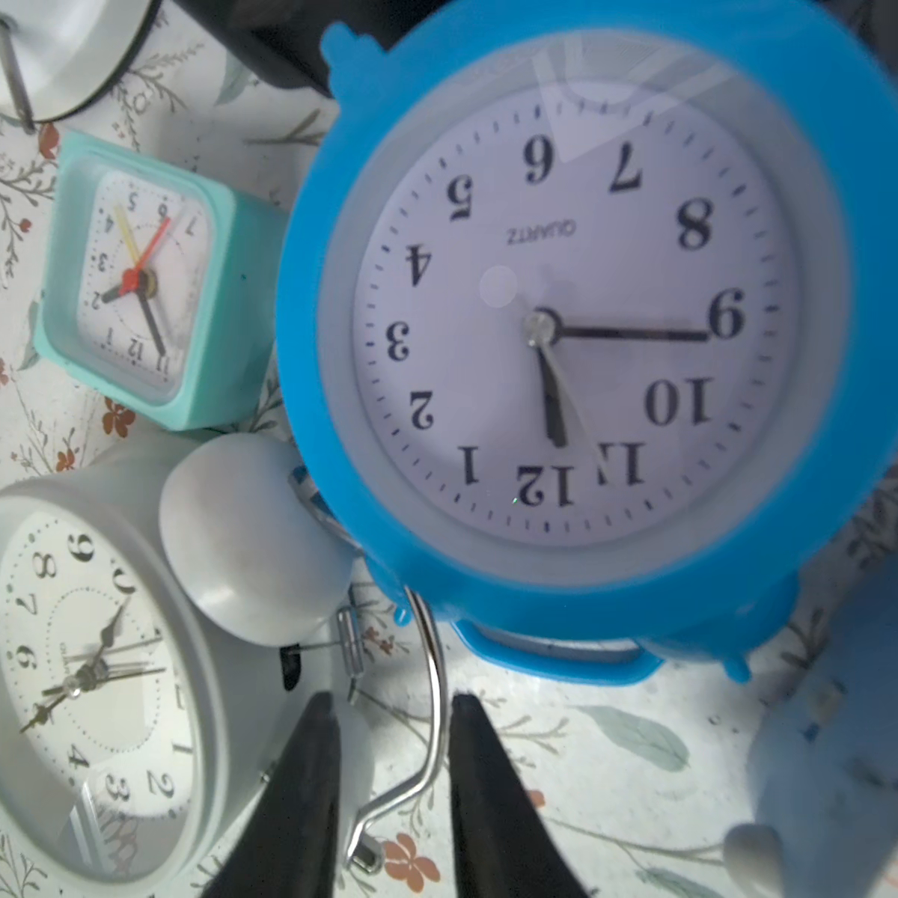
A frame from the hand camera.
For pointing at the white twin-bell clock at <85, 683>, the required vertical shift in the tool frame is down.
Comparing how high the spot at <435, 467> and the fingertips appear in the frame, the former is higher.
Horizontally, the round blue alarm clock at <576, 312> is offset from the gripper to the right.
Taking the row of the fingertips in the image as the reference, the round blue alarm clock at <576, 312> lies above it.
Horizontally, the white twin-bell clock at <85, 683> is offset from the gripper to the left.
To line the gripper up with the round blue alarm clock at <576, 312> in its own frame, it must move 6.8 cm up.
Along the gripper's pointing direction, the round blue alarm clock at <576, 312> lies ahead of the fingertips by 2.3 cm.
